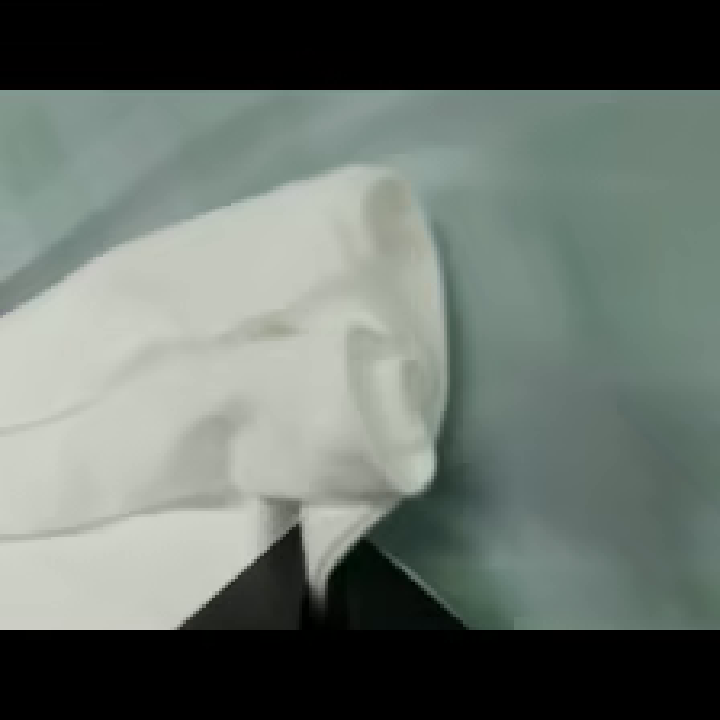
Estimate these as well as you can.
farther item, pixel (686,233) vs pixel (406,130):
pixel (406,130)
3D dist pixel (65,155) to pixel (406,130):
11.0 cm
pixel (541,445) distance from lens:
14.5 cm
pixel (686,233) ↔ pixel (541,445) distance:
4.8 cm
camera range to pixel (544,480):
14.7 cm
